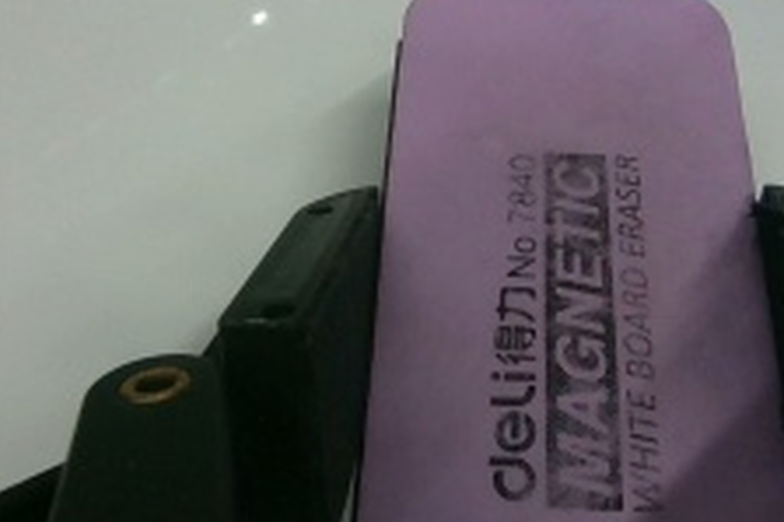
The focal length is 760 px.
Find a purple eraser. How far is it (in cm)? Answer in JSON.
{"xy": [582, 509], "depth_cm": 7.6}
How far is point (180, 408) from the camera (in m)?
0.062
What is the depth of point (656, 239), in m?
0.089
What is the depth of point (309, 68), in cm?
14.7
